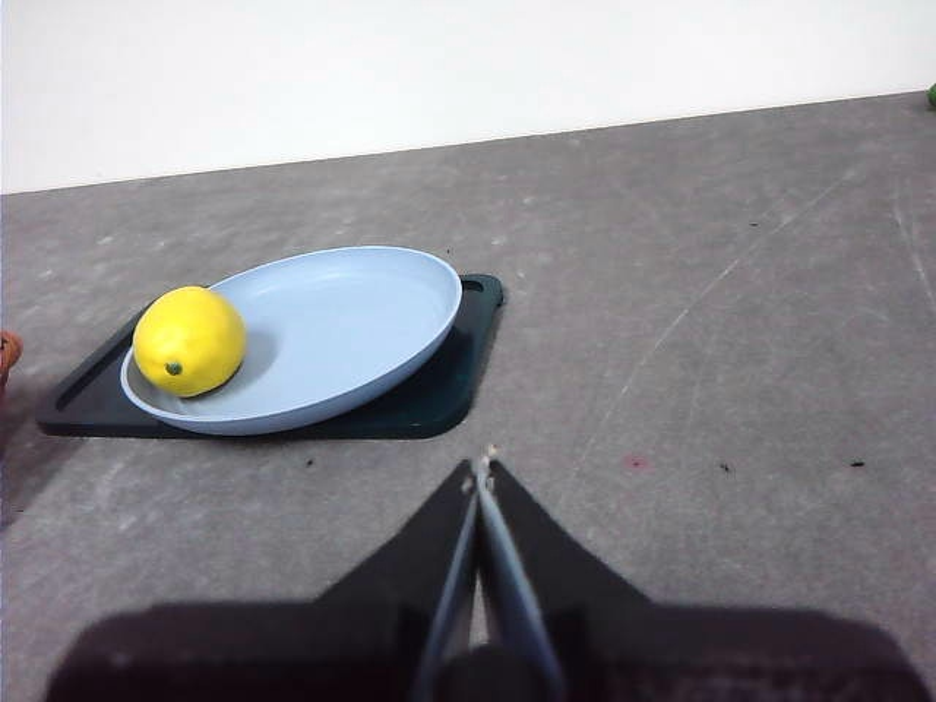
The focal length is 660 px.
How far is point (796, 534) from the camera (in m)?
0.250
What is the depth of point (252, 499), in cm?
31.6
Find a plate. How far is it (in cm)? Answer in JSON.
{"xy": [342, 322], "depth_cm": 42.2}
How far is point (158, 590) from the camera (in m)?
0.278
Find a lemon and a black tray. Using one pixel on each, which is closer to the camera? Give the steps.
Lemon: at (190, 337), depth ≈ 35.0 cm
Black tray: at (89, 405), depth ≈ 39.8 cm
Depths: 35.0 < 39.8
Closer to the camera: lemon
